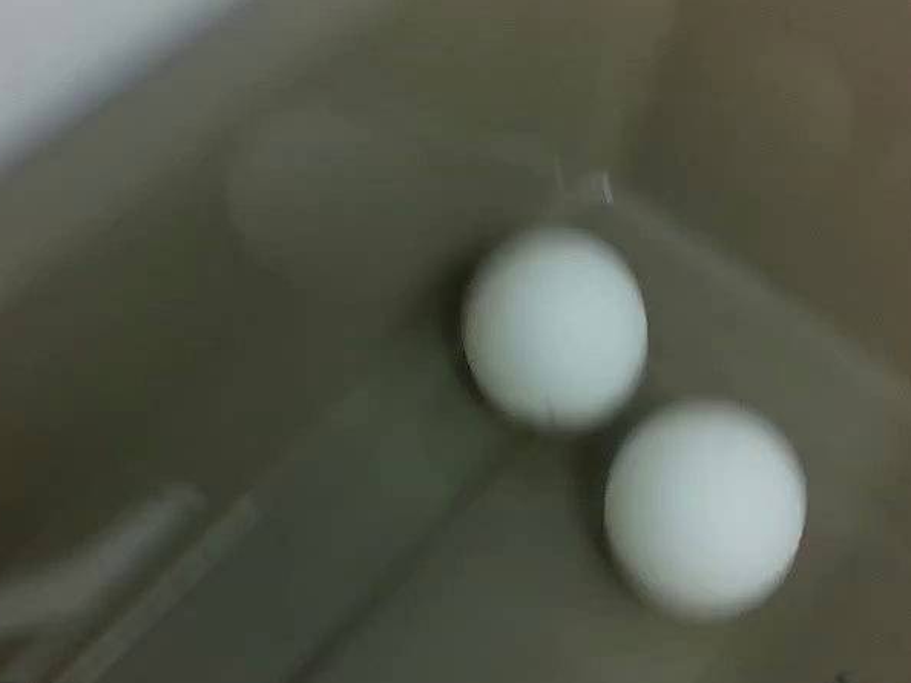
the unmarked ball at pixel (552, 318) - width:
4 centimeters
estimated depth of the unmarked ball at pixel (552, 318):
29 centimeters
